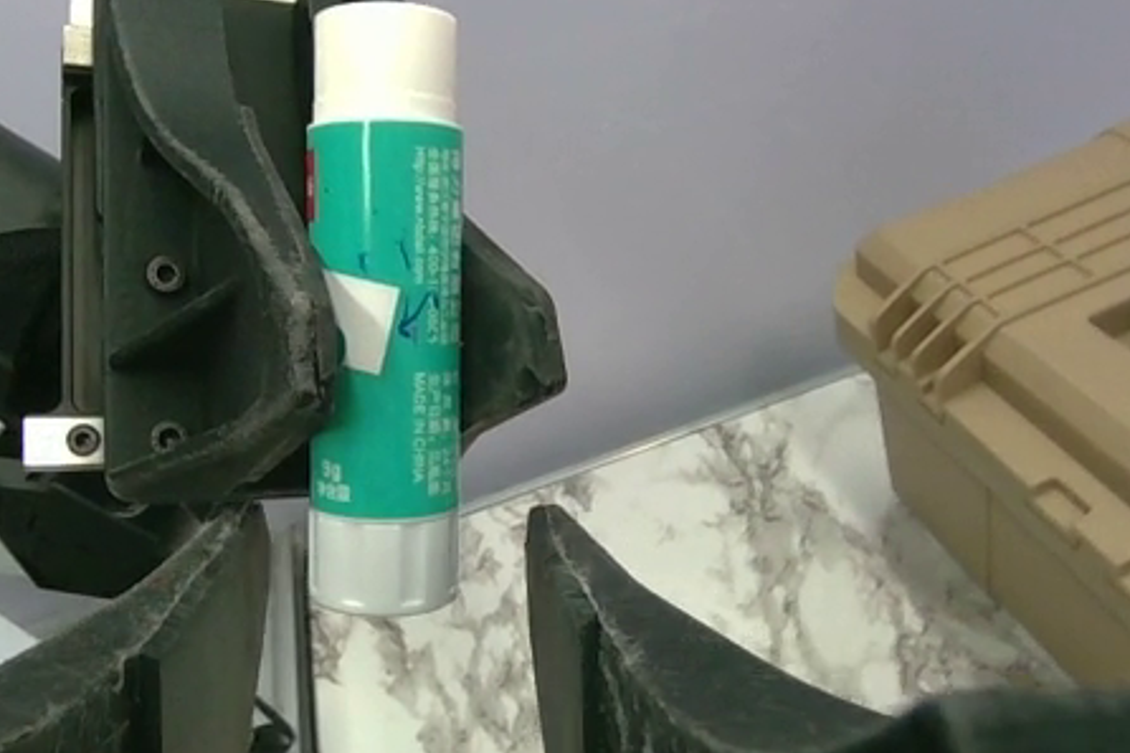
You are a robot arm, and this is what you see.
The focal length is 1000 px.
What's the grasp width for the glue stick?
I'd estimate 0.6 inches.
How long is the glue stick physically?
It's 2.8 inches long.
